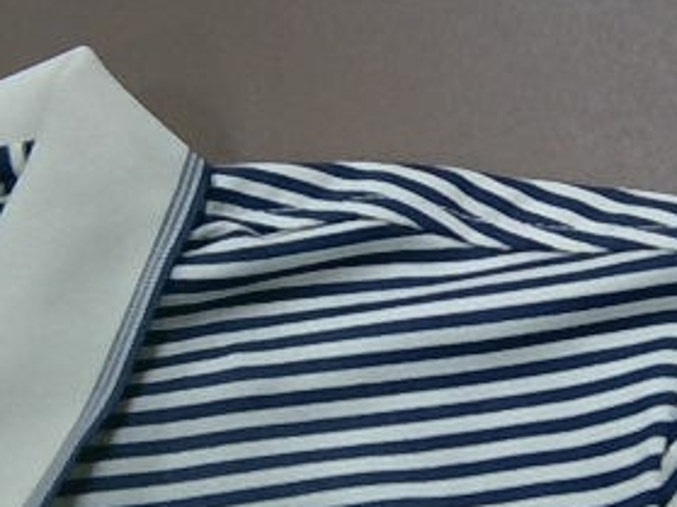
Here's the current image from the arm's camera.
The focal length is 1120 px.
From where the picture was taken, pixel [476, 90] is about 10.0 inches away.
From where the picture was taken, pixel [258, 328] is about 9.3 inches away.
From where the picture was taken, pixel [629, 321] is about 8.7 inches away.
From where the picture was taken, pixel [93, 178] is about 9.7 inches away.
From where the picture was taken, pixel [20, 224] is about 9.6 inches away.
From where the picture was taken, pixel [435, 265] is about 9.3 inches away.
